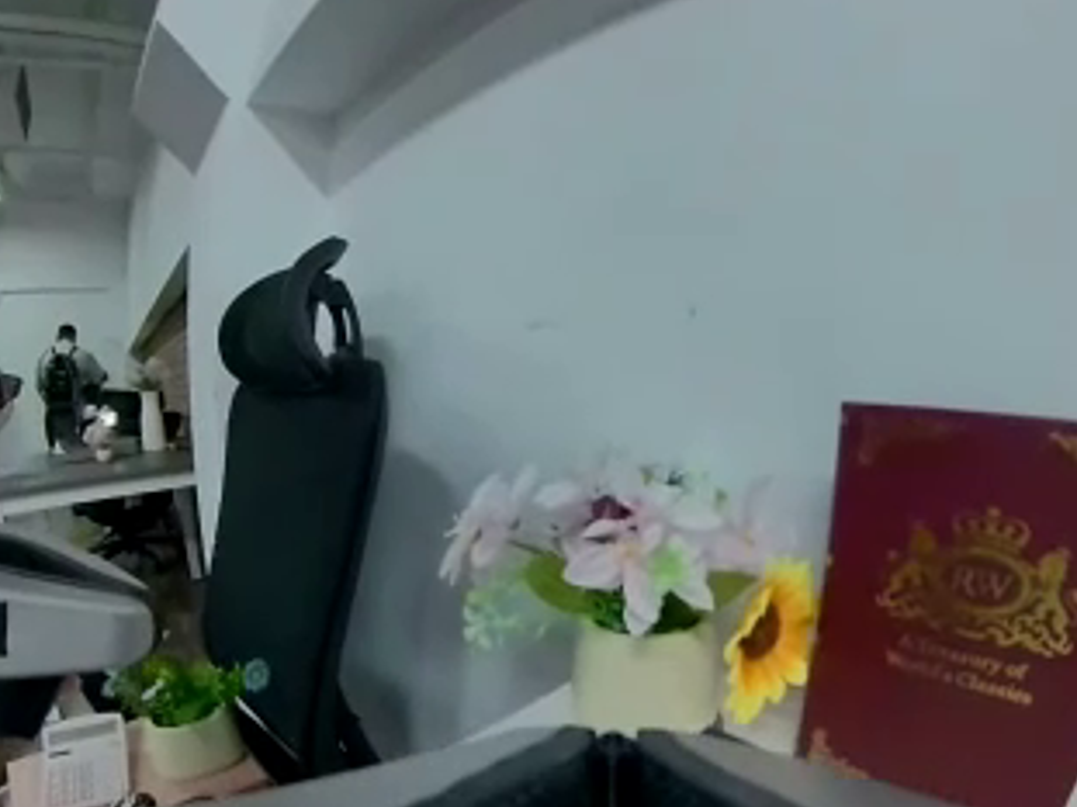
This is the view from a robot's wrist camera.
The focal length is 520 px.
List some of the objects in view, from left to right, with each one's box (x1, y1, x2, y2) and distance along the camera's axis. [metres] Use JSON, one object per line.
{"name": "green potted plant", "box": [107, 655, 246, 783], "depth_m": 0.496}
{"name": "flower pot", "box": [139, 710, 246, 783], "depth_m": 0.507}
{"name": "black office chair", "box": [204, 239, 388, 779], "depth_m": 0.546}
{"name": "flower pot", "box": [571, 627, 720, 734], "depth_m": 0.311}

